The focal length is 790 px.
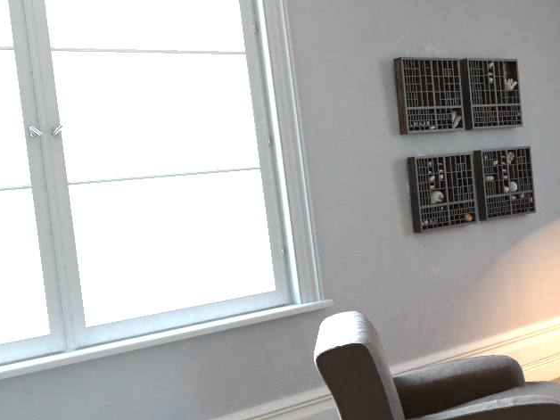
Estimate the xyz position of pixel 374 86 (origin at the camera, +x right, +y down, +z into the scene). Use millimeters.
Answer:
(504, -660, 4256)

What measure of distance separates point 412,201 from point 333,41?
37.9 inches

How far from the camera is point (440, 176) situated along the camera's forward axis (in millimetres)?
4414

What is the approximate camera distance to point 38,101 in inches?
126

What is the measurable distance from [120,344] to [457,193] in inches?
85.8

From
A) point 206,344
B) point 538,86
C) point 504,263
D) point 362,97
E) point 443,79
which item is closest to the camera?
point 206,344

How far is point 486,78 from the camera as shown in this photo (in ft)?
15.5

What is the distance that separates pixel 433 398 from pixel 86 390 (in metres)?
1.39

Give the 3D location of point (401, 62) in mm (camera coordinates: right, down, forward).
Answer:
(656, -794, 4284)

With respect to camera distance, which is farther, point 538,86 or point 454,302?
point 538,86

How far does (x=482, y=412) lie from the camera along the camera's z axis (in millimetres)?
2443

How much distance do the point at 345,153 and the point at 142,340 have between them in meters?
1.48

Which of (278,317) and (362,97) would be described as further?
(362,97)

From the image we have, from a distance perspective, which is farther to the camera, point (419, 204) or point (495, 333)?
point (495, 333)

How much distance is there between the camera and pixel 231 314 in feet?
12.0

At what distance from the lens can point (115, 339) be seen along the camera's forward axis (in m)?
3.34

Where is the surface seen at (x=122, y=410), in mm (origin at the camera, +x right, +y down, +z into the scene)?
(-654, 833, 3269)

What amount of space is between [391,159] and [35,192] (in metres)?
1.95

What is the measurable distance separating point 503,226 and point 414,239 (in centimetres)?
76

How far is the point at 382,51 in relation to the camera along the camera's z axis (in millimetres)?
4317

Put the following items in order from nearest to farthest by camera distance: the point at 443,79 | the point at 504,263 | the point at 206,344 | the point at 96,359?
the point at 96,359 < the point at 206,344 < the point at 443,79 < the point at 504,263

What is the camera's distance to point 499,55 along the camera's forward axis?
4.90m

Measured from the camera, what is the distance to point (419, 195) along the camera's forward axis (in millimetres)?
4296
